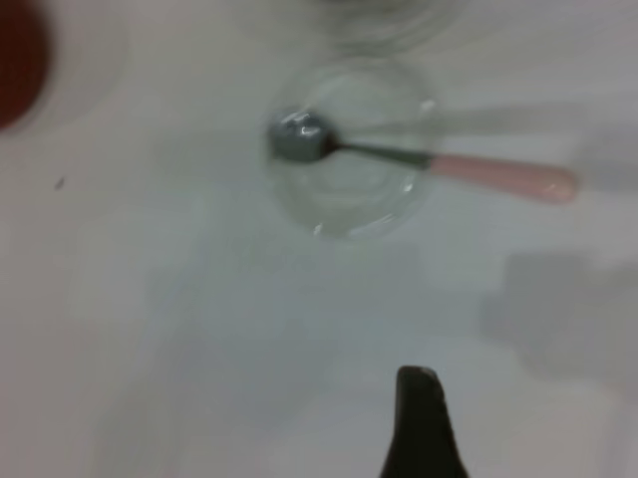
Question: If I'm looking through this camera, how far away is the spoon at pixel x=497, y=178? Use a full sentence.
Answer: From the viewpoint of this photo, the spoon at pixel x=497, y=178 is 9.9 in away.

Question: Depth to the surface at x=26, y=359, please. Use a full sentence.
Answer: The distance between the lens and the surface at x=26, y=359 is 15.2 in.

Question: Would the surface at x=420, y=122 be farther from the viewpoint than the surface at x=180, y=287? Answer yes or no.
Answer: no

Question: the depth at the surface at x=617, y=215? Use a full sentence.
Answer: Seen from the camera, the surface at x=617, y=215 lies at a depth of 10.6 in.

Question: Estimate the distance that separates the surface at x=531, y=113 and the spoon at pixel x=497, y=178. Use a full sentence.
Answer: Measured point to point, the surface at x=531, y=113 and the spoon at pixel x=497, y=178 are 1.9 in apart.

